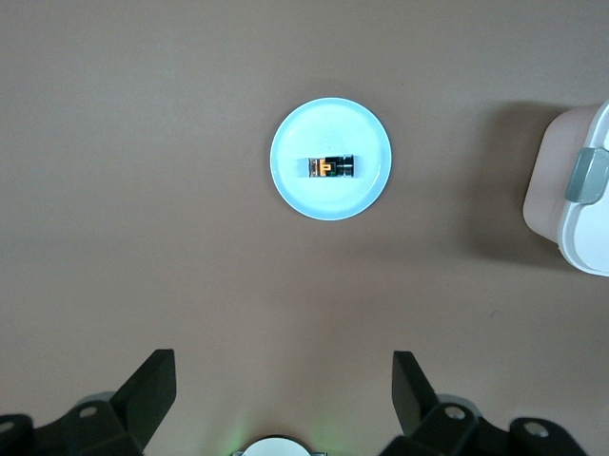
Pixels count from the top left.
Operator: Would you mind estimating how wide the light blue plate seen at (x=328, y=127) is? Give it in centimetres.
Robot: 18.5
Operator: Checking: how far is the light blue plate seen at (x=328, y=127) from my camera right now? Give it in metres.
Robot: 0.565
